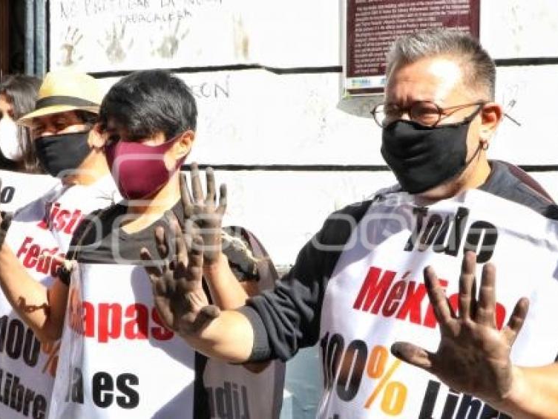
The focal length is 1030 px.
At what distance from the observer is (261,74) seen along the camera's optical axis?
5245 millimetres

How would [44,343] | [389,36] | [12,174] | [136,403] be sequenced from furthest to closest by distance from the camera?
[389,36], [12,174], [44,343], [136,403]

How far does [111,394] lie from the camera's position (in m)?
2.66

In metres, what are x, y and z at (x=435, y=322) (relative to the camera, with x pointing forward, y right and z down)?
(2.11, 0.32, 0.23)

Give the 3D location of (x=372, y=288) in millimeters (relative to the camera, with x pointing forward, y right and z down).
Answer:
(2233, 201, 171)

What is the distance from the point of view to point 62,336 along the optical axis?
2.93 meters

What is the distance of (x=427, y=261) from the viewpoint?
2172 millimetres

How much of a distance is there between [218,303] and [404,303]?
48cm

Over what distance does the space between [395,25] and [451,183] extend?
2.88 m

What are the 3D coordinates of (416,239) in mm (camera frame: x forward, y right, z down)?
(2219, 295, 65)

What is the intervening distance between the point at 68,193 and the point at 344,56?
2231 millimetres

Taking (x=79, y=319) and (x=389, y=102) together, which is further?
(x=79, y=319)

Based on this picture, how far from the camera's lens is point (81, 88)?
3530 millimetres

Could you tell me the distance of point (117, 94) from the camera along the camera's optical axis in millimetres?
2776

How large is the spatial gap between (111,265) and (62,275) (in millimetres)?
318

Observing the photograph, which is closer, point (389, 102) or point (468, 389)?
point (468, 389)

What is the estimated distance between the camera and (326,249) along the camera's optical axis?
235 cm

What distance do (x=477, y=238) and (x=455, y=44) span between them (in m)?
0.42

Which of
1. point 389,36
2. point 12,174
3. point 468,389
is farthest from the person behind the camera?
point 389,36

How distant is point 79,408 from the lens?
270 centimetres

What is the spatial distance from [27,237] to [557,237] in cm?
187

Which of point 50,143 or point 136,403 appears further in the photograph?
point 50,143

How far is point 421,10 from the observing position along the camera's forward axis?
4.92m
